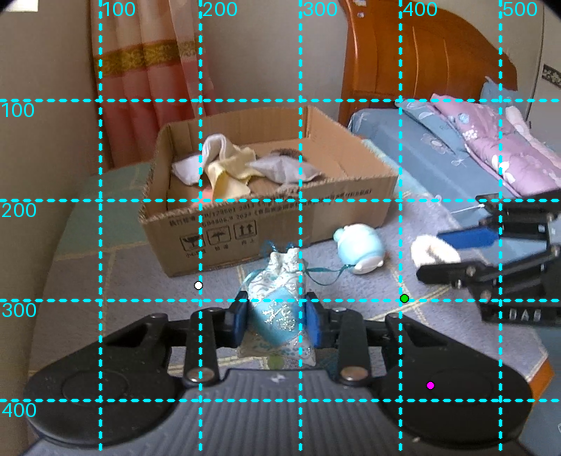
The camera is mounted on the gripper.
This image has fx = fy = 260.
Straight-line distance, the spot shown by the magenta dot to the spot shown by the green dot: 21 centimetres.
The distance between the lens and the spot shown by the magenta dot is 5 centimetres.
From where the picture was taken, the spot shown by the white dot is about 24 centimetres away.
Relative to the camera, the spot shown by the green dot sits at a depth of 24 centimetres.
